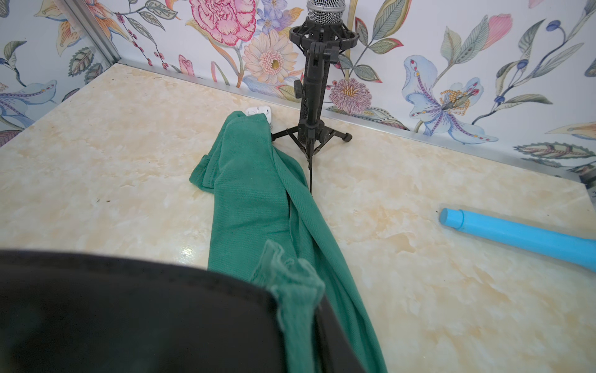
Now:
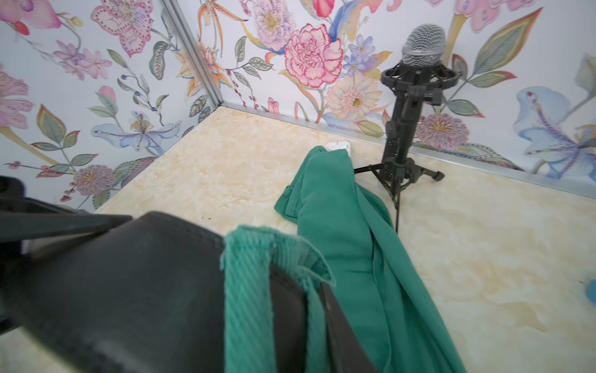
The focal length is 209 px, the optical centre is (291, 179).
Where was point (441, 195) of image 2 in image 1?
[349, 155]
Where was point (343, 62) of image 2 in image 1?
[256, 16]
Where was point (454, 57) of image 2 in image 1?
[357, 20]
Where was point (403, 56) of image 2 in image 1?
[308, 11]
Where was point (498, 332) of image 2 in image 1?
[384, 259]
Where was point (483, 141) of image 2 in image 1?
[382, 105]
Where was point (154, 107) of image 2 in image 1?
[2, 58]
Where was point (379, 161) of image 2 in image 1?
[295, 125]
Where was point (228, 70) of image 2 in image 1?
[119, 14]
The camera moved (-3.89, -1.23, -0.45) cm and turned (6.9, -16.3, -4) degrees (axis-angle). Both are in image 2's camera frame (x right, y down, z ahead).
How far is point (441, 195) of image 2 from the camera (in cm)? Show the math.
In image 1: (349, 155)
Lens distortion: small
With the camera's turn undone = (349, 155) rotated by (-6.9, 16.3, 4) degrees = (421, 186)
Parallax in x = 421 - 441 = -20 px
Pixels from centre = 421 - 291 = 130 px
Depth = (focal length * move right - pixels from centre * move ahead) / parallax = (209 * (-3.89) - 130 * (-0.45)) / (-20) = (-813.01 - (-58.5)) / (-20) = -754.51 / (-20) = 37.7 cm
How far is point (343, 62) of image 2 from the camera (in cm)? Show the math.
In image 1: (256, 16)
Lens distortion: small, but non-square pixels can throw off triangulation
Depth by eye ≈ 43.9 cm
